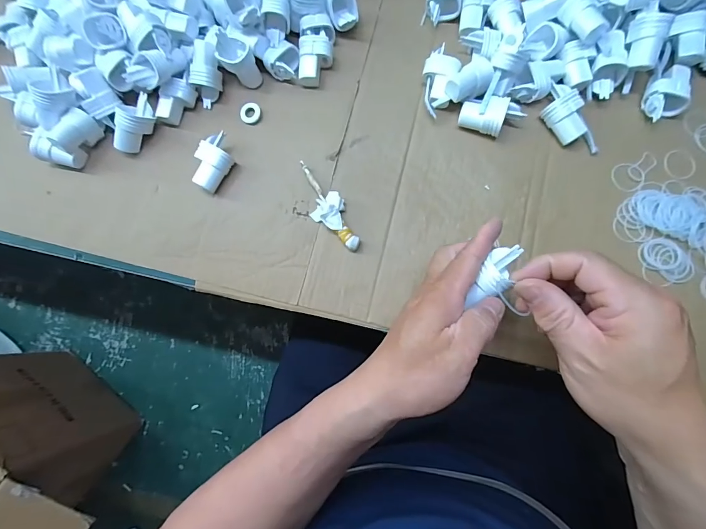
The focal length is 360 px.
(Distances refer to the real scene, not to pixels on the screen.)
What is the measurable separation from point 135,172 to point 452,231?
13.77 inches

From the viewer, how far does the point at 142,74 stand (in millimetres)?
367

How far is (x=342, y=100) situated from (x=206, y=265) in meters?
0.231

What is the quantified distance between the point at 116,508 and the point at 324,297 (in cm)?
112.9

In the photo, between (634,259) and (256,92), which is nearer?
(634,259)

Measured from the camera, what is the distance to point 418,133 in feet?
1.271

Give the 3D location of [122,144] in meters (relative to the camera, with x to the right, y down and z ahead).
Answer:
(-0.248, -0.129, 0.386)

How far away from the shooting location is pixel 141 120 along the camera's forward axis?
38.6 centimetres

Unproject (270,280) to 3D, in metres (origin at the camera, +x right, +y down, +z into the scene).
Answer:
(-0.085, 0.016, 0.368)

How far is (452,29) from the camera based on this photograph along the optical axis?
0.394m

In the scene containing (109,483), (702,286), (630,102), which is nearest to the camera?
(702,286)

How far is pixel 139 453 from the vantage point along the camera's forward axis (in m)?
1.043

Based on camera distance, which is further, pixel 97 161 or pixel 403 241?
pixel 97 161

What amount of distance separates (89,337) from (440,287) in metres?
1.229

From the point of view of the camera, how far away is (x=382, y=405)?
9.65 inches

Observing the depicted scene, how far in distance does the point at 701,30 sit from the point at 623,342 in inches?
14.22

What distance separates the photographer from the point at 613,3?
346mm

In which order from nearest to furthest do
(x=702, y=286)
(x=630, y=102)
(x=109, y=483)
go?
(x=702, y=286) → (x=630, y=102) → (x=109, y=483)

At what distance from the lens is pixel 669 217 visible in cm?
33.7

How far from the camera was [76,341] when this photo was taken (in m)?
1.106

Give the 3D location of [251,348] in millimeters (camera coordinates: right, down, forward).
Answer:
(-304, 253, 1081)

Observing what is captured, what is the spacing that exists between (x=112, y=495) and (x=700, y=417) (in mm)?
1329
